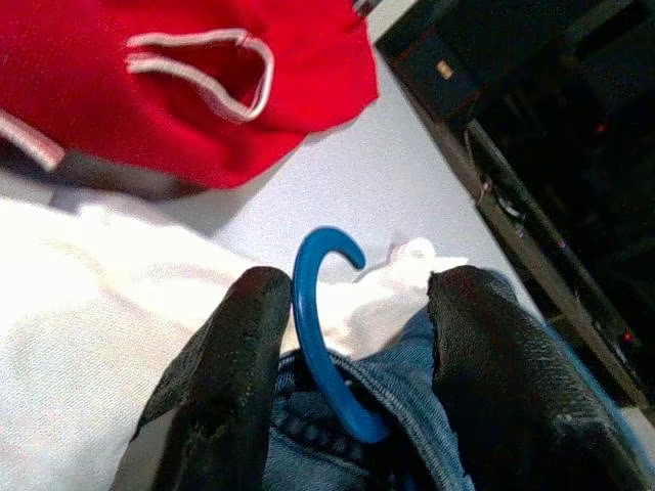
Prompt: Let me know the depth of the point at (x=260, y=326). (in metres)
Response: 0.076

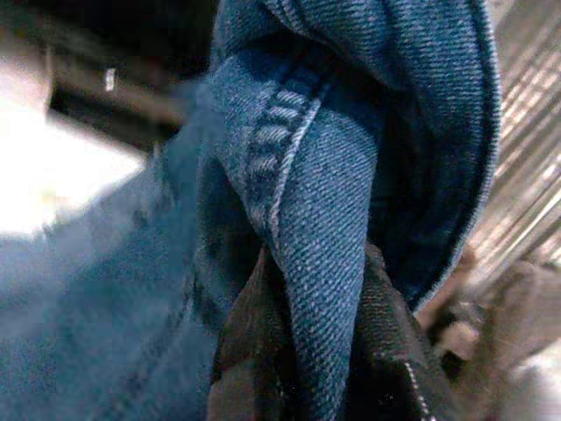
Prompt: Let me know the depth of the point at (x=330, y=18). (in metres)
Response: 0.066

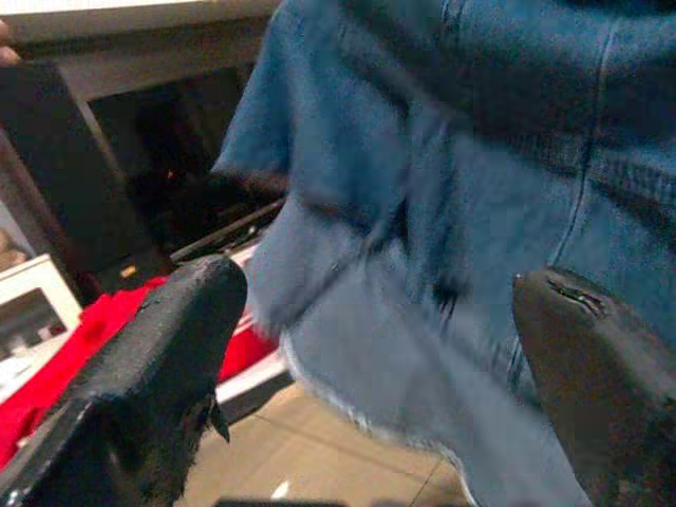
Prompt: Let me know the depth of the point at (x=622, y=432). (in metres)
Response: 0.064

